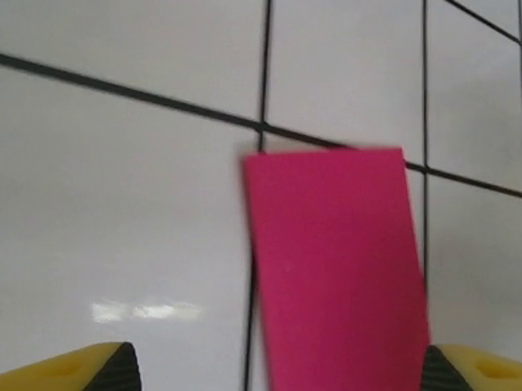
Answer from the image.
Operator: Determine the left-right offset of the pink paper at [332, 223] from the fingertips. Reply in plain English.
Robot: Approximately 22 millimeters right.
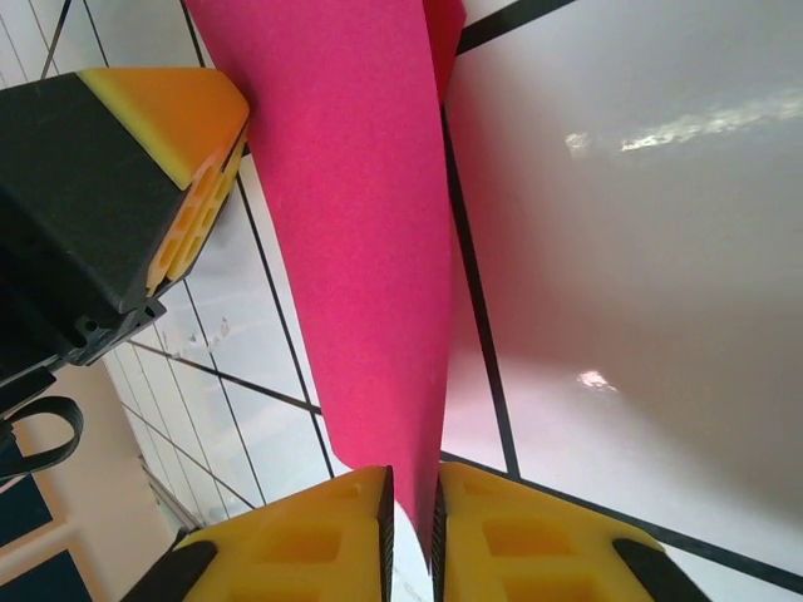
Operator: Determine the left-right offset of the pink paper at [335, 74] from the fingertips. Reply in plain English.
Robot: Approximately 17 millimeters left.
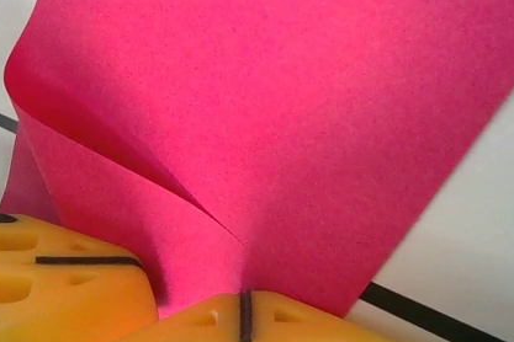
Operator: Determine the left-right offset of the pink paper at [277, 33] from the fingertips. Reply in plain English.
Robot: Approximately 4 millimeters right.
